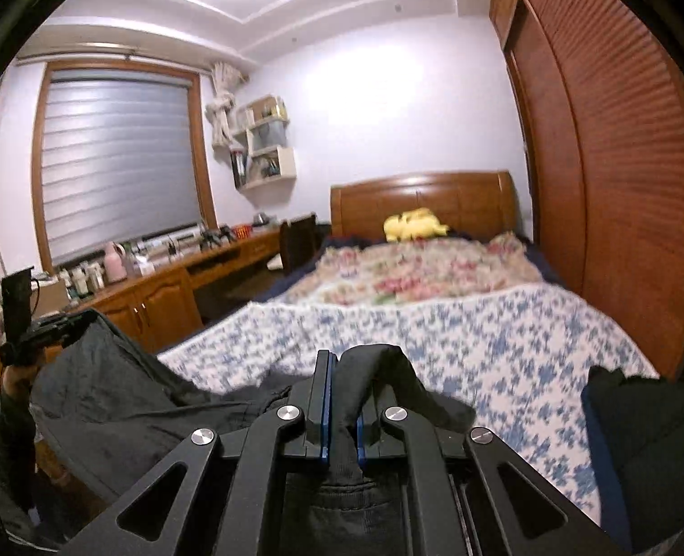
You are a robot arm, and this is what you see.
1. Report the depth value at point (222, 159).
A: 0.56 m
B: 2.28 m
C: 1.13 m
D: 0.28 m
B: 2.28 m
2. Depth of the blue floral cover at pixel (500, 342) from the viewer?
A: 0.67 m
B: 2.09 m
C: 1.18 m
A: 0.67 m
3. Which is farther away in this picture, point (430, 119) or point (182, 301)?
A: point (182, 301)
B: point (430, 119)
B: point (430, 119)
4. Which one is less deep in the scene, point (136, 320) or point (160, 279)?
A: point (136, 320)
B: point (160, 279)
A: point (136, 320)
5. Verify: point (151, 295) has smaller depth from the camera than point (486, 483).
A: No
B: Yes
A: No
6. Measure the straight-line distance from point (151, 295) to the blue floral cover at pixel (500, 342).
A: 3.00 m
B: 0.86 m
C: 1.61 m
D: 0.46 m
C: 1.61 m
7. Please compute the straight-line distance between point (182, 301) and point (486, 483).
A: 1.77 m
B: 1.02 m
A: 1.77 m
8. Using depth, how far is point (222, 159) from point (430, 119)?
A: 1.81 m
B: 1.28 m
A: 1.81 m
